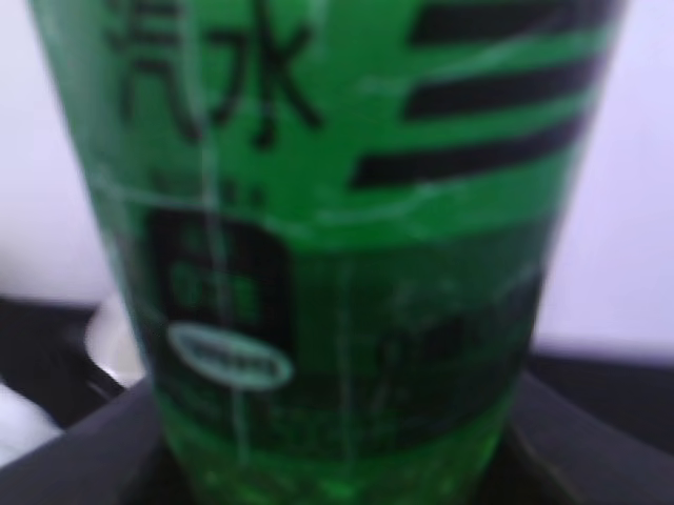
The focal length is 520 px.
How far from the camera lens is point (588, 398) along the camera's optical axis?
0.995ft

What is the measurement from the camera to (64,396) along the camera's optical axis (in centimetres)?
32.9

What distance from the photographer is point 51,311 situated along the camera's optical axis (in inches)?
15.04

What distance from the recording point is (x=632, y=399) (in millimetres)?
300

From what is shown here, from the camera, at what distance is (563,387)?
1.017ft

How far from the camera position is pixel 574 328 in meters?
0.349

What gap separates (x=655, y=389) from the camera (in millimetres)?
303

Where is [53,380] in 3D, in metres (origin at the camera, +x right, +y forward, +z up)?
(-0.186, 0.338, -0.095)

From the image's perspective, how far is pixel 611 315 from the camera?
1.126 ft

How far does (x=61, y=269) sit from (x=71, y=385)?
129 mm

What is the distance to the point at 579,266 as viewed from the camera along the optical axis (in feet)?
1.071

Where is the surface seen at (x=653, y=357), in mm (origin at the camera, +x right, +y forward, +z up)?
(192, 318, -76)

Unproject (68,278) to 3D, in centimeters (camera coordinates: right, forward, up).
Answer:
(-22.4, 43.2, -3.7)

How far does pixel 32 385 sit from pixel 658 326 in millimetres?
411
